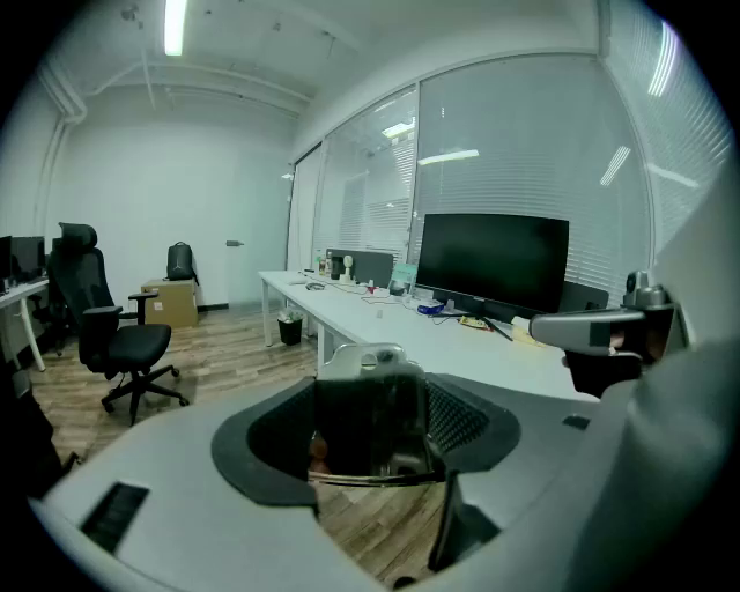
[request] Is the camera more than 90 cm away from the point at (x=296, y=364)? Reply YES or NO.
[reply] YES
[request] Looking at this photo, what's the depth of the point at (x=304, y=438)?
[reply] 7.9 cm
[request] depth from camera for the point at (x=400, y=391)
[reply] 9.1 cm
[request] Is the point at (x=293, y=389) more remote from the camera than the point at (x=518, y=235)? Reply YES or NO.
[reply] NO
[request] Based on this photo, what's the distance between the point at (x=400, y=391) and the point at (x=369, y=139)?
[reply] 177.7 cm
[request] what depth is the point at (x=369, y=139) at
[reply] 120.9 cm
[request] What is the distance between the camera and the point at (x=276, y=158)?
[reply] 208.7 cm
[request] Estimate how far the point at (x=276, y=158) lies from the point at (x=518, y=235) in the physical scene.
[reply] 312.5 cm
